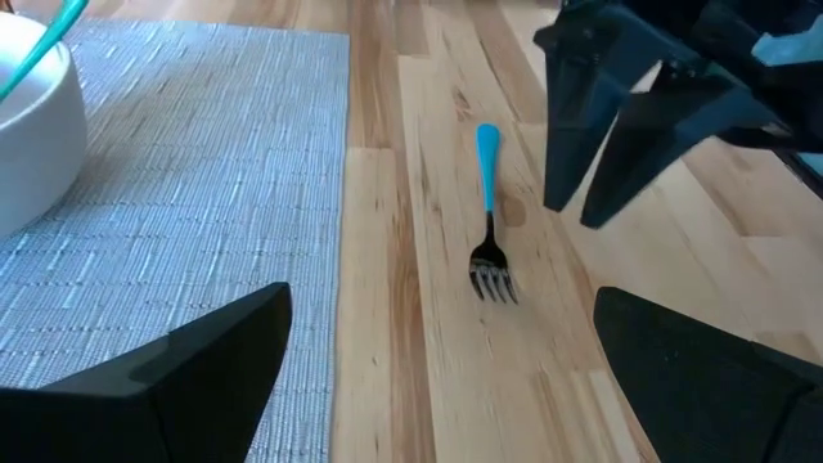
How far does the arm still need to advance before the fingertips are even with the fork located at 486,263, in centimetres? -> 12.1 centimetres
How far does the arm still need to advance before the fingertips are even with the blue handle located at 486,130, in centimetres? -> 23.9 centimetres
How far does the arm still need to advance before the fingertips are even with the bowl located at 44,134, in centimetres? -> 9.3 centimetres
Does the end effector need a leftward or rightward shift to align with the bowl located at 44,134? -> Left
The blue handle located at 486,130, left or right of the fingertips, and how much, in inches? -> Right 1.8 inches
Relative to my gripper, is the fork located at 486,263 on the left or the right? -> Right
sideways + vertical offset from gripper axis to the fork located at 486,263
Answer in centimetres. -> Right 3.0 centimetres, down 4.0 centimetres
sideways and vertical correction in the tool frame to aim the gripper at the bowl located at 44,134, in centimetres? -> Left 17.7 centimetres, up 3.5 centimetres
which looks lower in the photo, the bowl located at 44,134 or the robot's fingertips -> The robot's fingertips
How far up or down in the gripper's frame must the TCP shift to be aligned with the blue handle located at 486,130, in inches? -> Up 0.8 inches
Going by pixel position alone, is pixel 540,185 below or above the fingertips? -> Above
